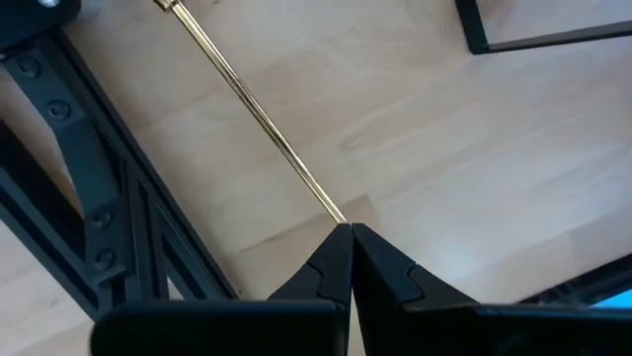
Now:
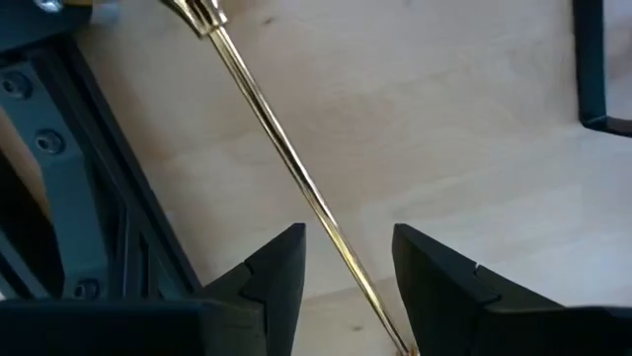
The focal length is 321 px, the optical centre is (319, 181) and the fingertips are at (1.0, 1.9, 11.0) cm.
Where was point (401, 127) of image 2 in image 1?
[335, 72]
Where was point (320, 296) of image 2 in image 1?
[296, 226]
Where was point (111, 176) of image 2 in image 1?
[109, 134]
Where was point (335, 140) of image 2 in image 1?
[287, 90]
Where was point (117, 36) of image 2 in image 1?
[100, 26]
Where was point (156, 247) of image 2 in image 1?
[154, 197]
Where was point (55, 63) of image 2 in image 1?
[56, 49]
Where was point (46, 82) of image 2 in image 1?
[53, 63]
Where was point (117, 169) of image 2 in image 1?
[112, 130]
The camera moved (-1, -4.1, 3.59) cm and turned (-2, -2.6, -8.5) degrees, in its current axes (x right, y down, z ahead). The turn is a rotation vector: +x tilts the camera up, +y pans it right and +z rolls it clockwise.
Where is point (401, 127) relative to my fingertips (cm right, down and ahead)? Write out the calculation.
In image 1: (335, 72)
Lens distortion: small
Corrected for the turn = (335, 72) rotated by (2, 2.6, 8.5) degrees = (367, 64)
Disparity in y = 64 - 127 = -63 px
Pixels from centre = 64 - 181 = -117 px
Depth = (focal length × move down - pixels from centre × move ahead) / disparity = (321 × (-4.1) - (-117) × 3.59) / (-63) = (-1316.1 - (-420.03)) / (-63) = -896.07 / (-63) = 14.2 cm
Right of the camera = (x - centre x) × depth / focal length = (401 - 319) × 14.2 / 321 = 3.6 cm
Down from the camera = (y - centre y) × depth / focal length = (127 - 181) × 14.2 / 321 = -2.4 cm
From the fingertips = (right, down, depth) - fingertips = (3.6, -2.4, 14.2) - (1.0, 1.9, 11.0) = (2.6, -4.3, 3.2) cm
Between the fingers? no
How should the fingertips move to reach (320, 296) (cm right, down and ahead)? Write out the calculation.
In image 1: (296, 226)
Lens distortion: small
Corrected for the turn = (296, 226) rotated by (2, 2.6, 8.5) degrees = (305, 212)
Disparity in y = 212 - 296 = -84 px
Pixels from centre = 212 - 181 = 31 px
Depth = (focal length × move down - pixels from centre × move ahead) / disparity = (321 × (-4.1) - 31 × 3.59) / (-84) = (-1316.1 - 111.29) / (-84) = -1427.39 / (-84) = 17.0 cm
Right of the camera = (x - centre x) × depth / focal length = (320 - 319) × 17.0 / 321 = 0.1 cm
Down from the camera = (y - centre y) × depth / focal length = (296 - 181) × 17.0 / 321 = 6.1 cm
From the fingertips = (right, down, depth) - fingertips = (0.1, 6.1, 17.0) - (1.0, 1.9, 11.0) = (-0.9, 4.2, 6.0) cm
Between the fingers? no
